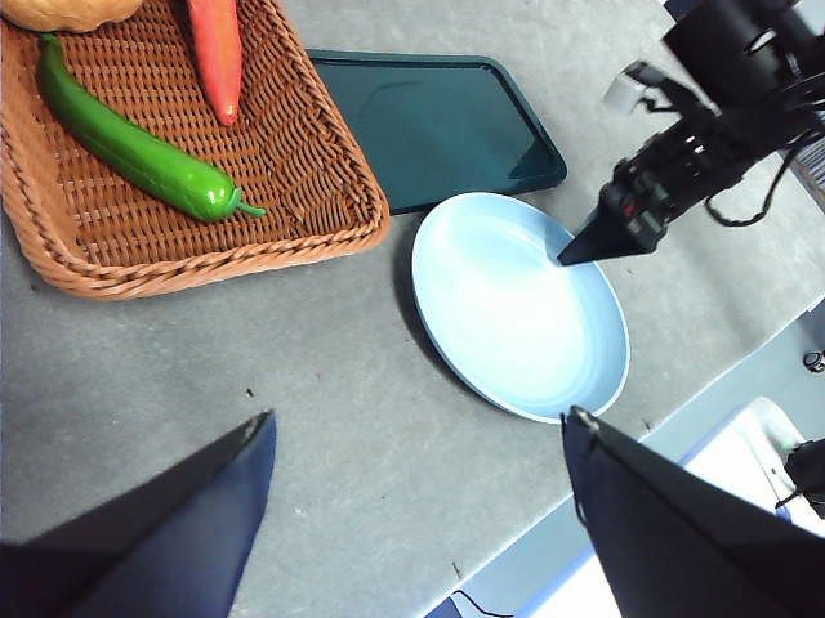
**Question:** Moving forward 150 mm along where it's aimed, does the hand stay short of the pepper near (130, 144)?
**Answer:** yes

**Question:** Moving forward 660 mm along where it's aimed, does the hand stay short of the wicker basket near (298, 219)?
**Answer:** no

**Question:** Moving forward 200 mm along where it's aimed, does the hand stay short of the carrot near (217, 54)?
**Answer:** yes

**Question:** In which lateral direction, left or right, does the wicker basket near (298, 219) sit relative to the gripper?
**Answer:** left

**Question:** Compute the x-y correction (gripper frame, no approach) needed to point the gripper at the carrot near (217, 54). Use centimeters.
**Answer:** left by 13.7 cm / up by 9.4 cm

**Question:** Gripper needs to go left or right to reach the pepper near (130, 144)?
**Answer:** left

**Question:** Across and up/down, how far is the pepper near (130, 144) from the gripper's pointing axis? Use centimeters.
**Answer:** left by 16.2 cm / up by 4.3 cm

